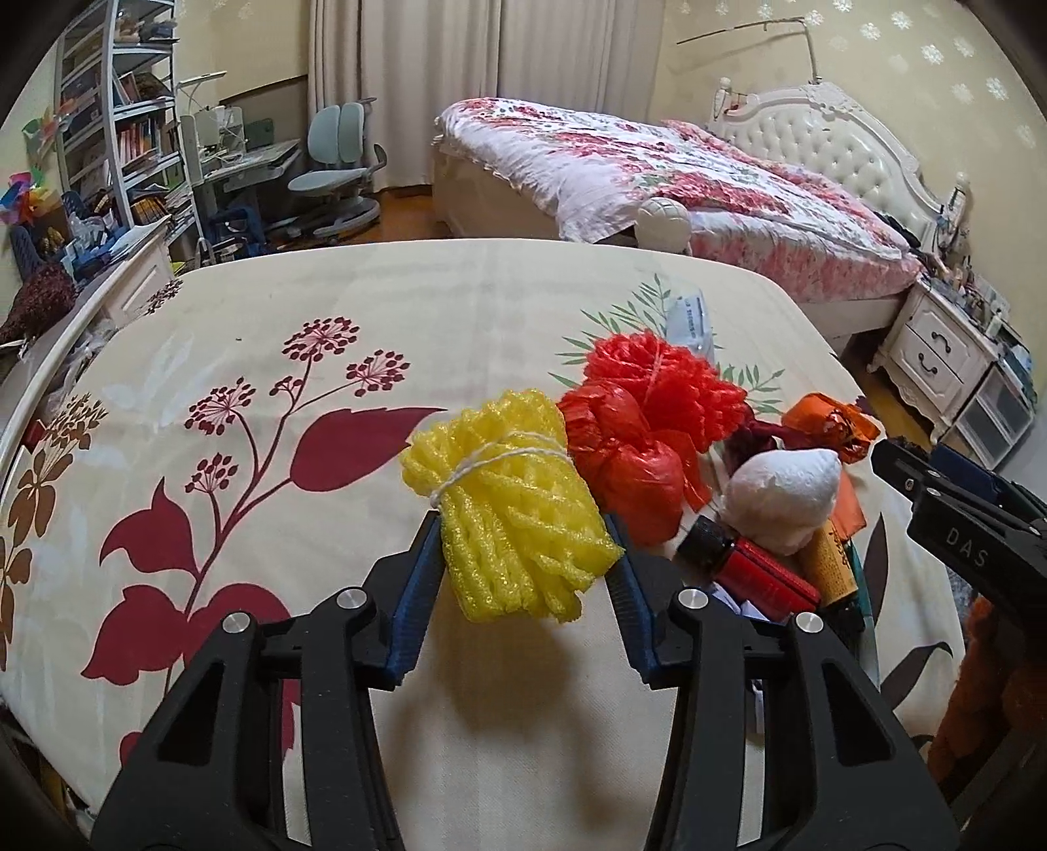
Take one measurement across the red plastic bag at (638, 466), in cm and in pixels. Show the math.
Physical size ≈ 6.5 cm
Edges: (565, 394), (682, 509)
Size in pixels = √((682 − 565)² + (509 − 394)²) = 164 px
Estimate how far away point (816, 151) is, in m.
1.47
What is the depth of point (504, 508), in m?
0.10
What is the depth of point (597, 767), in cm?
10.2
